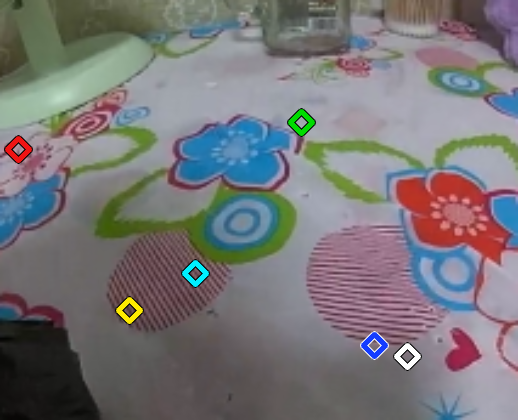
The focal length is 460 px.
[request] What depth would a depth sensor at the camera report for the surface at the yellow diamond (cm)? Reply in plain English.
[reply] The depth is 17.6 cm.
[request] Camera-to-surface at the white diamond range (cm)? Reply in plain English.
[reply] The camera is 14.6 cm from the surface at the white diamond.
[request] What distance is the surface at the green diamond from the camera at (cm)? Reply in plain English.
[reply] Around 27.8 cm.
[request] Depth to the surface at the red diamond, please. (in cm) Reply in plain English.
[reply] It's roughly 31.7 cm from the lens.
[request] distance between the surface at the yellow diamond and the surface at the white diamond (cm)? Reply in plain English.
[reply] Best guess: 10.8 cm.
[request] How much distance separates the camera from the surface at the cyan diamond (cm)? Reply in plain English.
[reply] Somewhere near 18.7 cm.
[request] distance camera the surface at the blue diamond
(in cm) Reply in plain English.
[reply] About 15.1 cm.
